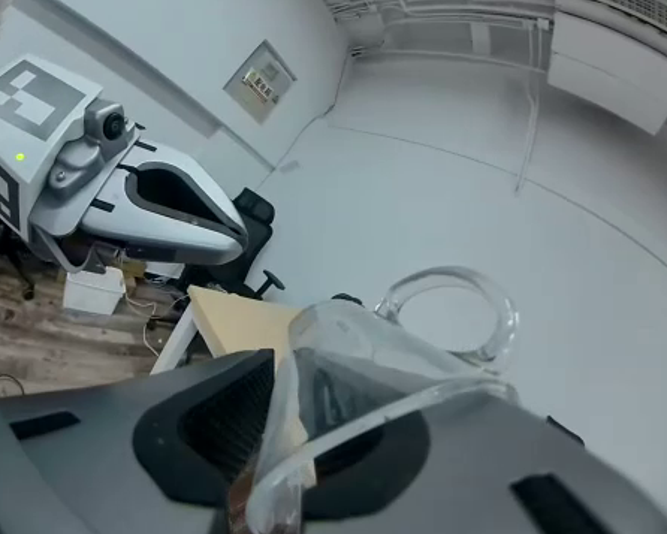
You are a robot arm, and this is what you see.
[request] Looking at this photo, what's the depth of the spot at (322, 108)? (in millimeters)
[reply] 1852
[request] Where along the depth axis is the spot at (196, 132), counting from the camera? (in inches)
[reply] 48.7
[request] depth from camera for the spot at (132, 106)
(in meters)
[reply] 0.840
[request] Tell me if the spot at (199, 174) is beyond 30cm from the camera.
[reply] no
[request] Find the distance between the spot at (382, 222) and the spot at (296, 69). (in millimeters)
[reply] 1464
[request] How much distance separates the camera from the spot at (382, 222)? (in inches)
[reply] 57.6
